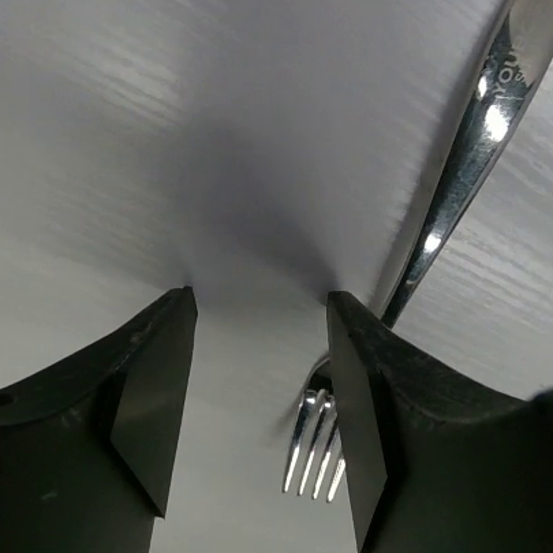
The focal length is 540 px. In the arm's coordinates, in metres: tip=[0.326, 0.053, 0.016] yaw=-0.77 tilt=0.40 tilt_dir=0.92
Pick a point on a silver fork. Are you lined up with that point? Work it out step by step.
Silver fork: pixel (538, 6)
Going straight down, the gripper lands at: (259, 293)
Error right in the image ≈ 0.061 m
Error up in the image ≈ 0.075 m
Image right, in the arm's axes = (cos(yaw), sin(yaw)) = (cos(-0.77), sin(-0.77)) = (0.718, -0.696)
Image up, in the arm's axes = (-sin(yaw), cos(yaw)) = (0.696, 0.718)
Move = error right * image right + error up * image up = 0.061 * (0.718, -0.696) + 0.075 * (0.696, 0.718) = (0.096, 0.011) m
Target = tip + move = (0.326, 0.053) + (0.096, 0.011) = (0.422, 0.064) m
Distance to move = sqrt(0.096^2 + 0.011^2) = 0.097 m
Lined up (within 0.02 m)? 0.097 >= 0.02, so no
